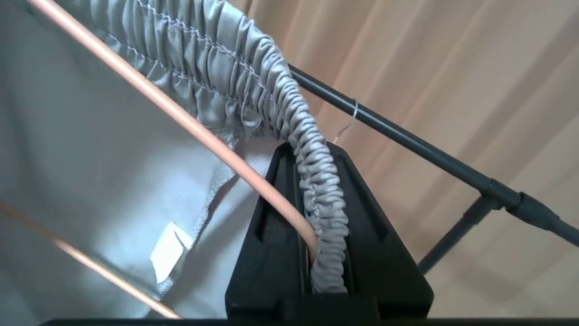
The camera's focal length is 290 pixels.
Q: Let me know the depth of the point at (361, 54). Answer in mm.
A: 664 mm
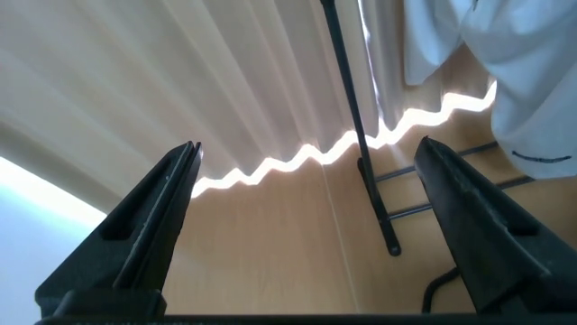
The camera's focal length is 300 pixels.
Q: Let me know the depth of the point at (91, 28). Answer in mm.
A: 775 mm
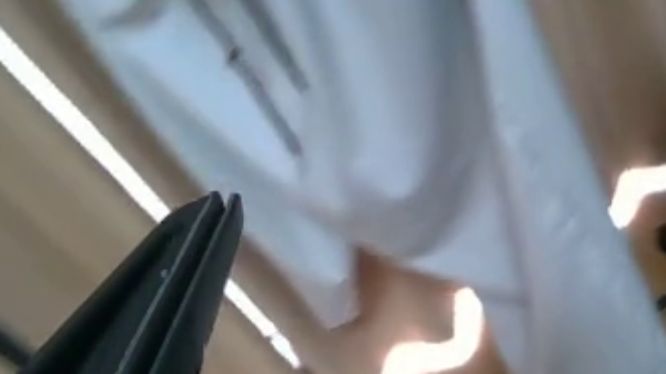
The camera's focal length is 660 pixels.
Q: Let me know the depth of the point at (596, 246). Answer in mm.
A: 435 mm
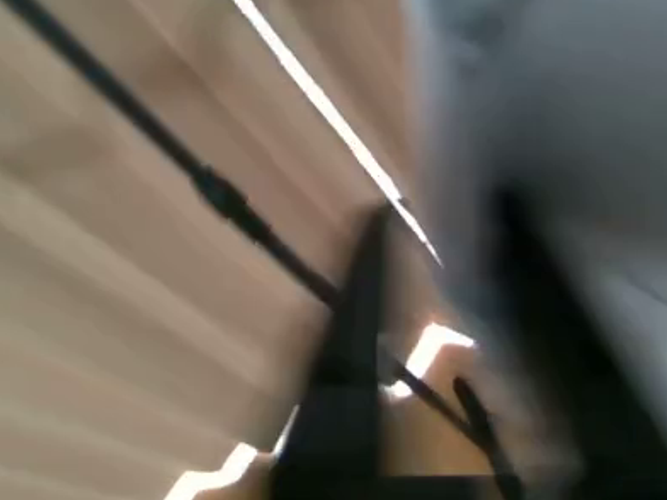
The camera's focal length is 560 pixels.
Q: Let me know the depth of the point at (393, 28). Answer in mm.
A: 761 mm
